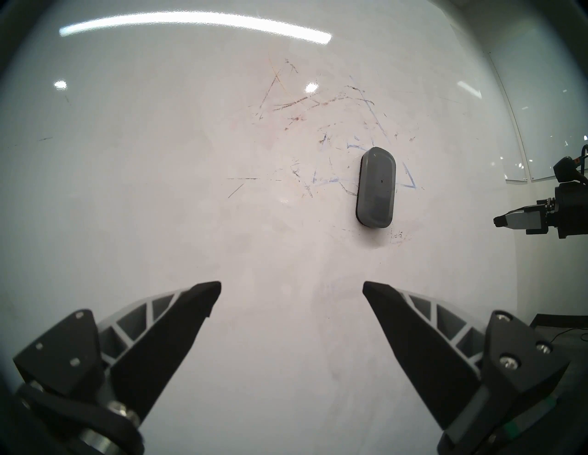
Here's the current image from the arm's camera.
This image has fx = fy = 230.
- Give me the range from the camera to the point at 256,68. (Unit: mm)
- 294 millimeters
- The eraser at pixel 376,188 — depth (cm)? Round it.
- 32 centimeters
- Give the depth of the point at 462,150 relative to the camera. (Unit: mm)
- 475 millimeters
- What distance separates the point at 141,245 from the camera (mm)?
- 222 millimeters
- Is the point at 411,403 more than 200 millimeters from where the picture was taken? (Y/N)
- Y
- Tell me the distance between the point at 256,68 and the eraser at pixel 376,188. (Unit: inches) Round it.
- 10 inches
